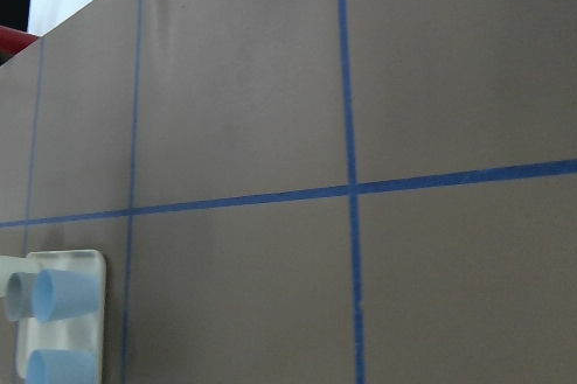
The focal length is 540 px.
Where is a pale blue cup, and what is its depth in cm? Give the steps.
Pixel: (60, 375)
Edges: (26, 378), (95, 378)
Apparent size = 95 - 26 = 69 px
True size ~ 9.9 cm
Depth = focal length * true size / apparent size = 540 * 9.9 / 69 = 77.5 cm
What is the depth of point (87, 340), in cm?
82.8
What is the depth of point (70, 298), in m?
0.759
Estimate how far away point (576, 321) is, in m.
0.354
